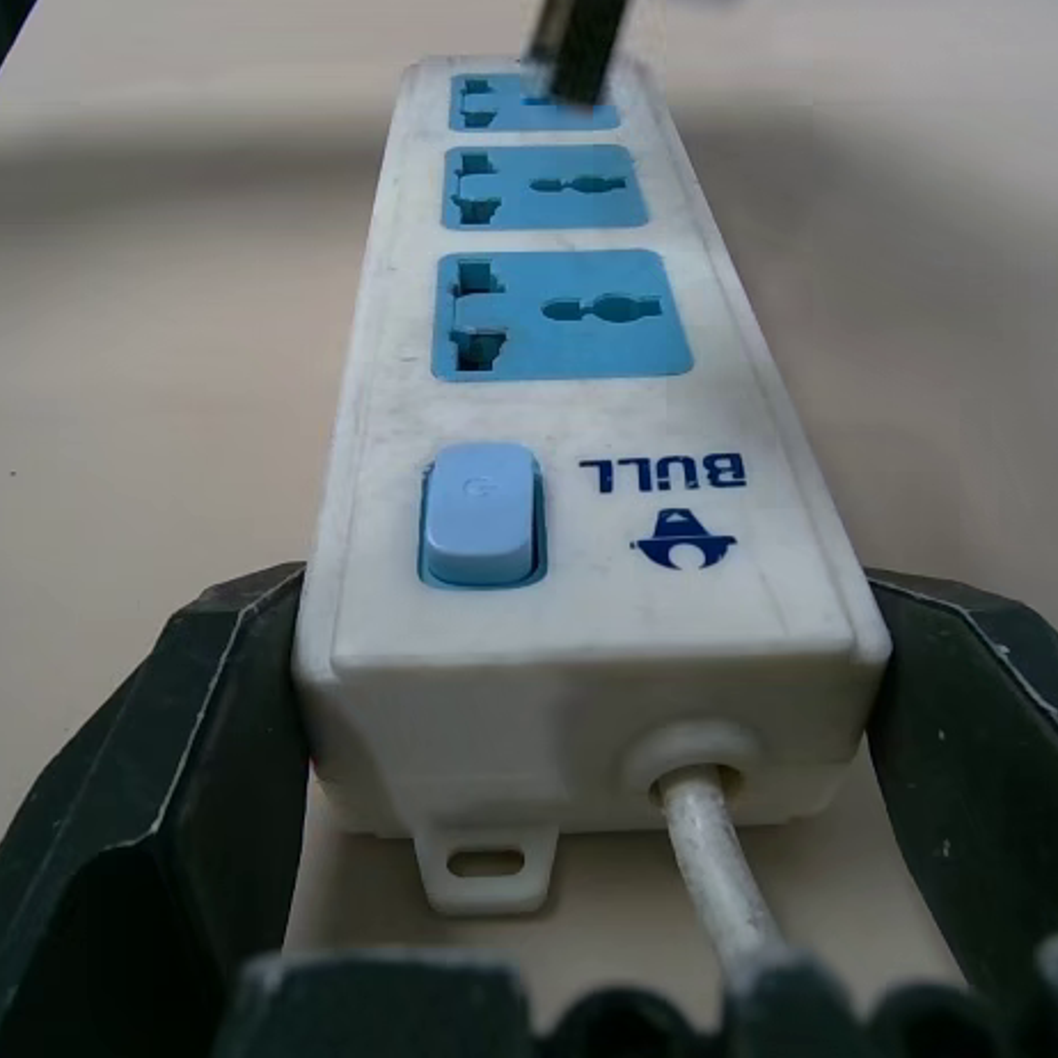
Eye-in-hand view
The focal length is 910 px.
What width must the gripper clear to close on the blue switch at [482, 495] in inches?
0.4 inches
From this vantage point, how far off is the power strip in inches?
3.3 inches
